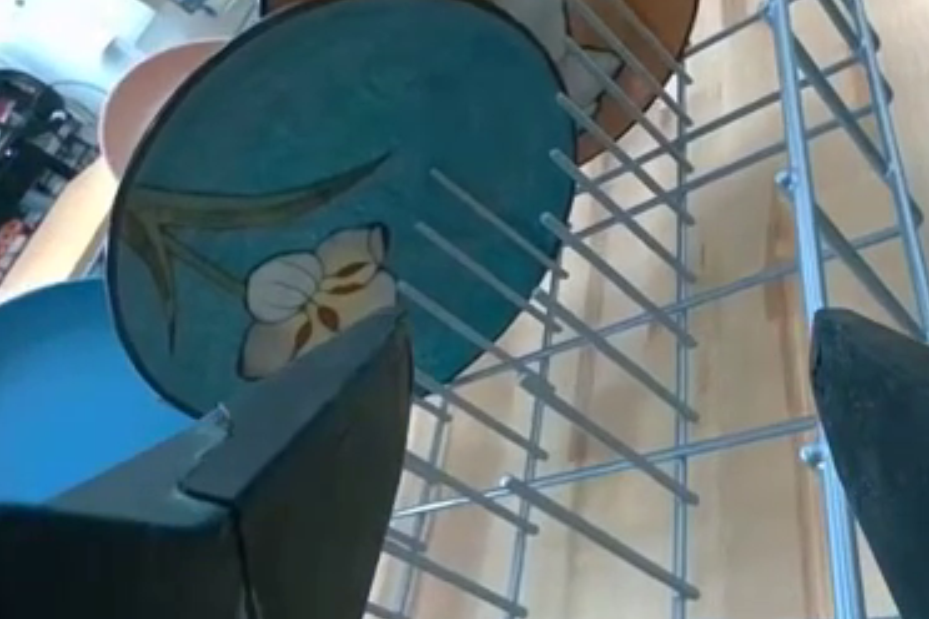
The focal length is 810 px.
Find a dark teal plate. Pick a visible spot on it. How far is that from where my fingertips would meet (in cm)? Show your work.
Where the fingertips would meet: pixel (617, 341), depth ≈ 11.0 cm
Dark teal plate: pixel (380, 91), depth ≈ 31.5 cm
Ahead = object depth − fingertip depth = 31.5 − 11.0 = 20.5 cm
Right of the fingertips ≈ -7.3 cm
Down from the fingertips ≈ -6.2 cm
Distance = √(ahead² + right² + down²) = √(20.5² + (-7.3)² + (-6.2)²) = 22.6 cm
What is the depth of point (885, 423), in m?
0.087
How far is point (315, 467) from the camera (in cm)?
7.1
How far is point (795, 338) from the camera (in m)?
0.342
